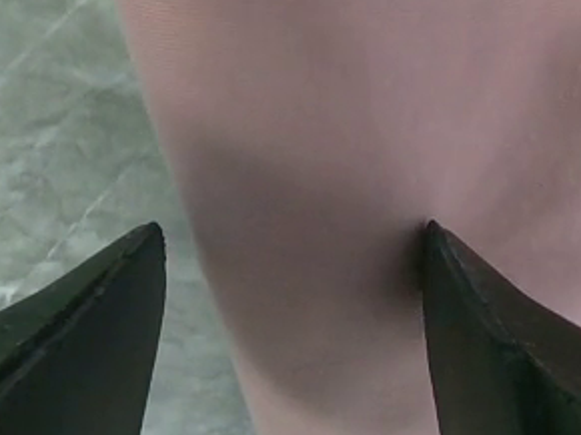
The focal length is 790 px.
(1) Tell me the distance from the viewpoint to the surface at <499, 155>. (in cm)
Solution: The camera is 15.6 centimetres from the surface at <499, 155>.
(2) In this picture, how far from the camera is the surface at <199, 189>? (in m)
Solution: Approximately 0.152 metres.
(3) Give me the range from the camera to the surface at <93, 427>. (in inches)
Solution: Maybe 4.2 inches.
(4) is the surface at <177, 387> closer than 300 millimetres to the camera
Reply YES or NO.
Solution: YES
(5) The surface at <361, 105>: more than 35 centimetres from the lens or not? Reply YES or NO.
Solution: NO
